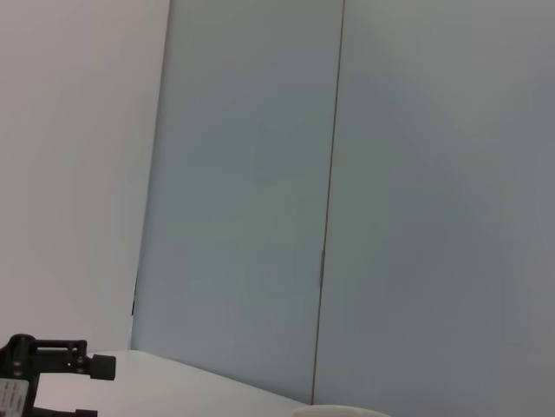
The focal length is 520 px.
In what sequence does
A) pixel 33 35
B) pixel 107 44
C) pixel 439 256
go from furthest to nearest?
pixel 107 44
pixel 33 35
pixel 439 256

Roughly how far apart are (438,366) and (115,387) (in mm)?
407

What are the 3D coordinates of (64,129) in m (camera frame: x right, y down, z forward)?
(-0.346, -0.128, 0.838)

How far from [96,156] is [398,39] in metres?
0.52

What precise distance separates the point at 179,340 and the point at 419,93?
21.15 inches

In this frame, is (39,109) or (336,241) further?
(39,109)

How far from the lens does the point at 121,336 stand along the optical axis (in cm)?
92.5

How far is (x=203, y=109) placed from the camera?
0.92m

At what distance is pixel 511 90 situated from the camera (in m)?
0.61

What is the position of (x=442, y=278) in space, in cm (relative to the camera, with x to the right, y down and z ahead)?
(18.6, 8.0, 61.8)

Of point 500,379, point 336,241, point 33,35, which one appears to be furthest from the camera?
point 33,35

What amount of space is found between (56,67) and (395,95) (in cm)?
52.3

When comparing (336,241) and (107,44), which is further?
(107,44)

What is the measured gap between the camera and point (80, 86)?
0.86 m

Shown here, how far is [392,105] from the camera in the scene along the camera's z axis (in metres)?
0.70

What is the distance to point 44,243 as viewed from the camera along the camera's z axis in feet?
2.67

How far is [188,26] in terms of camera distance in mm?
986

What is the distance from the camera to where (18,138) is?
2.560 feet

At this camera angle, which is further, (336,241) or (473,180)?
(336,241)

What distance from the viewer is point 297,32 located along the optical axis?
2.686ft

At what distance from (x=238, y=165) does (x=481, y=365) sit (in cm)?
46.3

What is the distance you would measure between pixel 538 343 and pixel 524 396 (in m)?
0.06

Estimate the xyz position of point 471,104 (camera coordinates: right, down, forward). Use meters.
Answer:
(0.224, -0.125, 0.632)
